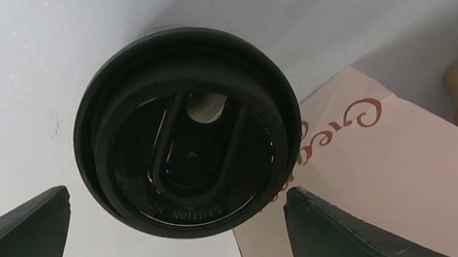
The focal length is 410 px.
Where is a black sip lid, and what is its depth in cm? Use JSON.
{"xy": [187, 131], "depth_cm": 14.1}
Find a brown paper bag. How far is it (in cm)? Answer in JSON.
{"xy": [392, 163], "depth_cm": 17.4}
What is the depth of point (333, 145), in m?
0.203
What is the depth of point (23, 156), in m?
0.254
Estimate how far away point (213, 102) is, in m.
0.137
